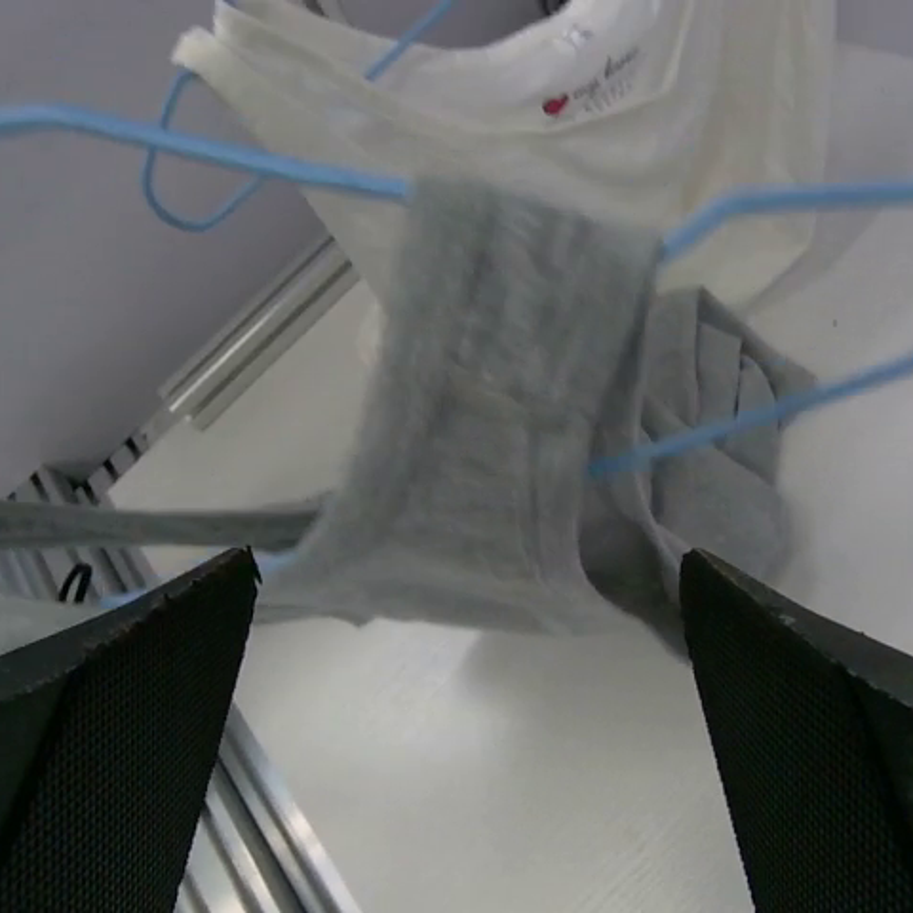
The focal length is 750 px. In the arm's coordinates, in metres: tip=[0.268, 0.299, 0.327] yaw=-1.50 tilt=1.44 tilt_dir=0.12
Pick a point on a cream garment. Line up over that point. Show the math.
Cream garment: at (622, 109)
Going straight down, the gripper lands at: (673, 791)
Gap right in the picture ≈ 0.042 m (measured in the arm's xy plane; from this camera angle, the point appears left of the landing spot)
Gap up in the picture ≈ 0.289 m
Picture right, in the arm's axes = (cos(yaw), sin(yaw)) = (cos(-1.50), sin(-1.50)) = (0.071, -0.997)
Picture up, in the arm's axes = (-sin(yaw), cos(yaw)) = (0.997, 0.071)
Move = gap right * picture right + gap up * picture up = 0.042 * (0.071, -0.997) + 0.289 * (0.997, 0.071) = (0.291, -0.021) m
New position = tip + move = (0.268, 0.299) + (0.291, -0.021) = (0.559, 0.278) m
Length of the move = sqrt(0.291^2 + (-0.021)^2) = 0.292 m
Lined up before the move (within 0.02 m)? 0.292 >= 0.02, so no
